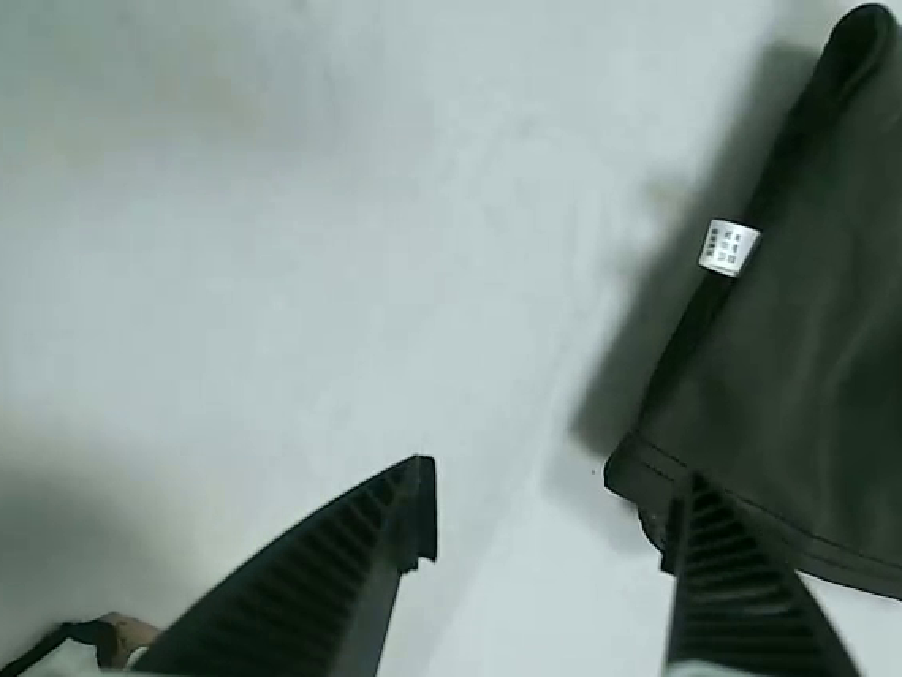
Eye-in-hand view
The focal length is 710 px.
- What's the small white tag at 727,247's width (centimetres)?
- 1.4 cm
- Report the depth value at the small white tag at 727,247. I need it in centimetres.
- 21.1 cm
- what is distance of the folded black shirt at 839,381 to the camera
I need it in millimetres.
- 238 mm
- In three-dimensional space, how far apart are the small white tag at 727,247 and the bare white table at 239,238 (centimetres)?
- 14.6 cm
